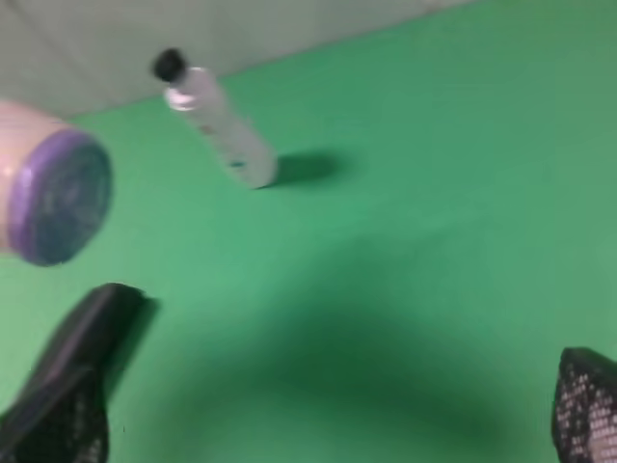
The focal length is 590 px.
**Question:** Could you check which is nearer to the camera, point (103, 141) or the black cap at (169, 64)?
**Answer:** The black cap at (169, 64).

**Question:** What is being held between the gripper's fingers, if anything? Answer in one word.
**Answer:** Nothing

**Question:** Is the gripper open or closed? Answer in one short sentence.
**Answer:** The gripper is open.

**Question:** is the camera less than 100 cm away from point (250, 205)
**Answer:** Yes.

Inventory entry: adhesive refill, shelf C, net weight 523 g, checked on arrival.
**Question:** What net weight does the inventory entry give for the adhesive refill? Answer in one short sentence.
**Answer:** The net weight is 523 g.

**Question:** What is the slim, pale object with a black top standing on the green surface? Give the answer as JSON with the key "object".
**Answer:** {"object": "small bottle"}

